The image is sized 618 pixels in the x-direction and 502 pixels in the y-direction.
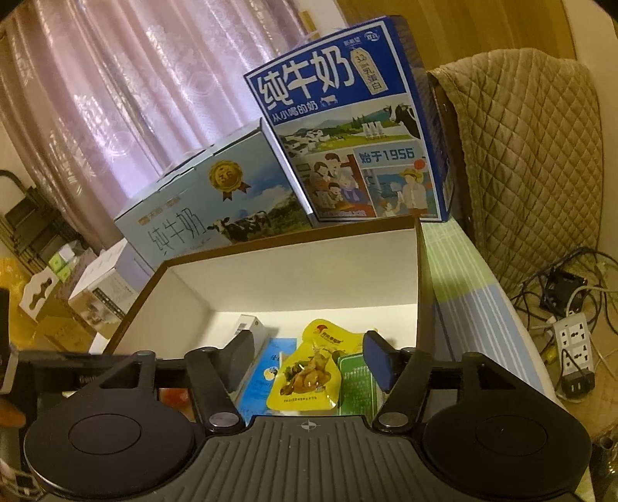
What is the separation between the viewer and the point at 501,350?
0.216 m

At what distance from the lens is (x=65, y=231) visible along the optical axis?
1.450 meters

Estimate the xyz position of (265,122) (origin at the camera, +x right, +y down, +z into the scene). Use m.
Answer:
(-0.064, -0.216, 0.389)

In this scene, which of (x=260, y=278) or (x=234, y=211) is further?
(x=234, y=211)

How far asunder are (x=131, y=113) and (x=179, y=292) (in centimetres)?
119.8

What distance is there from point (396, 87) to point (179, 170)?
0.313 m

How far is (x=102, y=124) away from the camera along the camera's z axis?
3.509 ft

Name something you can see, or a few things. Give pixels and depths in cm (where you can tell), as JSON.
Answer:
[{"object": "power strip", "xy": [576, 348]}, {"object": "green packet", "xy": [357, 382], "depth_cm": 20.3}, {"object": "quilted chair", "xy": [522, 174], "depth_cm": 38.0}, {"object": "yellow snack pouch", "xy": [309, 379], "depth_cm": 22.5}]

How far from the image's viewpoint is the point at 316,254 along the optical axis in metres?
0.284

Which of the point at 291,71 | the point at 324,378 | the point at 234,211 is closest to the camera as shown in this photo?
the point at 324,378

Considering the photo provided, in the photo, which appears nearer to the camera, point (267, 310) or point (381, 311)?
point (381, 311)

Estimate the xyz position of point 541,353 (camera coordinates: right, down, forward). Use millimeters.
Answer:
(469, 173, 422)

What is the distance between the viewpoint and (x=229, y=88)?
42.17 inches

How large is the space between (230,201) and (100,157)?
1390 millimetres

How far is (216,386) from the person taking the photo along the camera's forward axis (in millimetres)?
72

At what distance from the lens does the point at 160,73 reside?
3.167ft

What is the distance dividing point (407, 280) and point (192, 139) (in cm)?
130.4

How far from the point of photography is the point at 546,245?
1.559 feet
